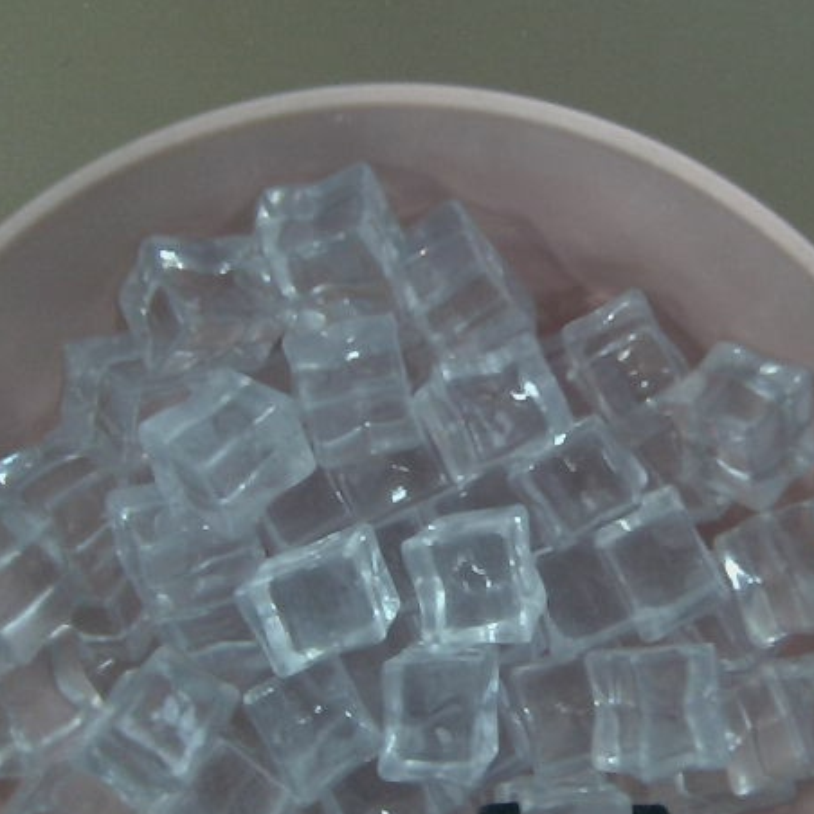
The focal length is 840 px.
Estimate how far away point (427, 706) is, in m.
0.168
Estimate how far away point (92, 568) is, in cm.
16.4
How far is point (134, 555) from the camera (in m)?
0.160
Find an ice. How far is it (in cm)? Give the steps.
Position in the image: (317, 600)
Endpoints: (250, 628), (390, 575)
Span in the image = √((390 - 250)² + (628 - 575)²) = 150 px
Real span ≈ 2.9 cm
Distance = focal length · real span / span in the image = 840 · 2.9 / 150 = 16.2 cm
